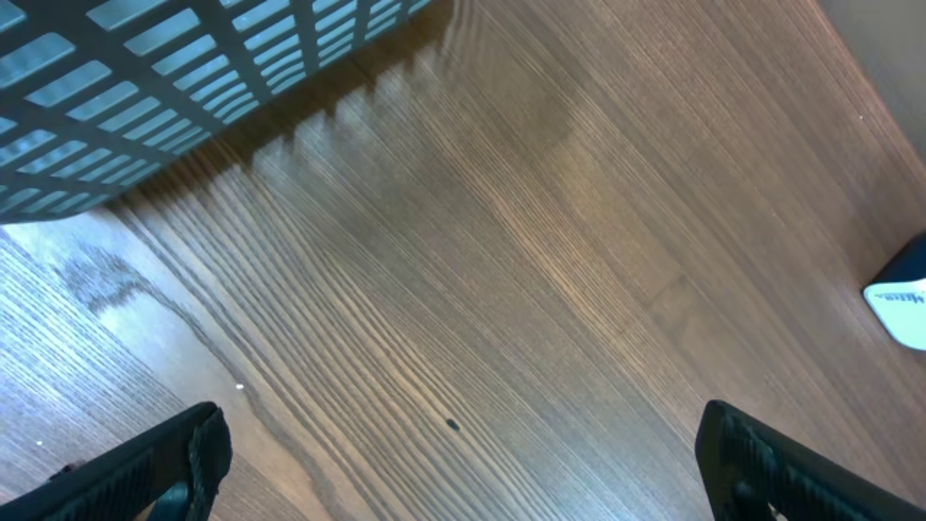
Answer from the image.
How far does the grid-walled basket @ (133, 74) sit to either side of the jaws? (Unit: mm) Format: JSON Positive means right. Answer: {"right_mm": -127}
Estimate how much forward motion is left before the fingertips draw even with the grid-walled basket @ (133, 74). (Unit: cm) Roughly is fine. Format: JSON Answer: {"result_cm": 12}
